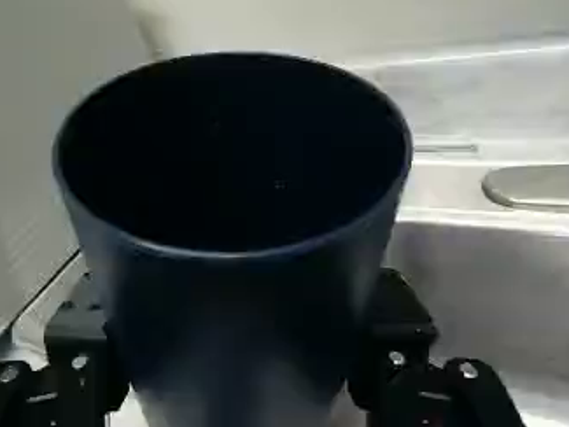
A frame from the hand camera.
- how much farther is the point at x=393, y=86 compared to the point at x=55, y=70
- 9 centimetres
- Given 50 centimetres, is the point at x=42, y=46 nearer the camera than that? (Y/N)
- Y
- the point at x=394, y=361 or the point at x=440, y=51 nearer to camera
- The point at x=394, y=361
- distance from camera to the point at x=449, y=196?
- 40 centimetres
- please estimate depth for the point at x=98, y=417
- 11 centimetres
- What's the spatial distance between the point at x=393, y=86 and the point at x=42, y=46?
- 34 centimetres
